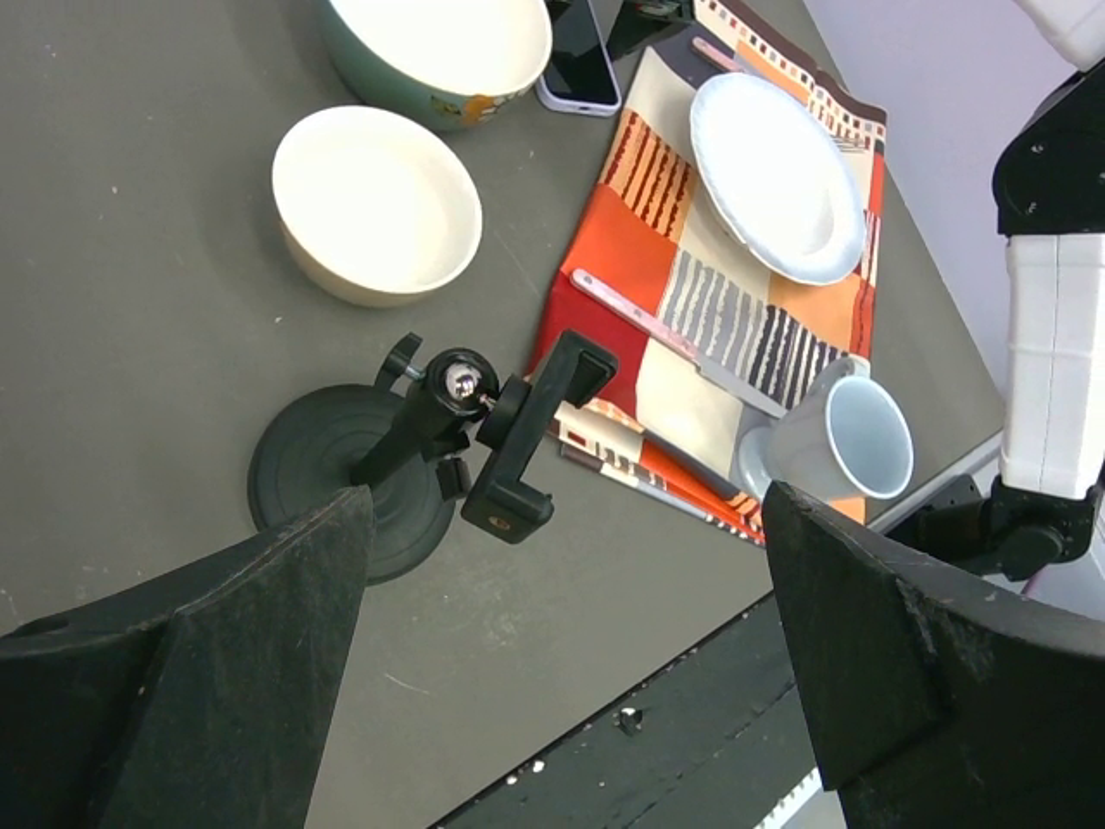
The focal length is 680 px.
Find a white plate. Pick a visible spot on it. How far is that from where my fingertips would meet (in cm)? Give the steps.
Where the fingertips would meet: at (565, 502), depth ≈ 14.9 cm
White plate: at (779, 173), depth ≈ 62.7 cm
Forward = object depth − fingertip depth = 62.7 − 14.9 = 47.8 cm
Right of the fingertips ≈ 20.3 cm
Down from the fingertips ≈ -24.5 cm
Straight-line distance = √(forward² + right² + down²) = √(47.8² + 20.3² + (-24.5)²) = 57.4 cm
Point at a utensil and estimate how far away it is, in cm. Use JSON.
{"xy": [665, 337], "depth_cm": 51.2}
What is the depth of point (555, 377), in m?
0.231
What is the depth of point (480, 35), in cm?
48.0
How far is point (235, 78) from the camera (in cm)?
41.2
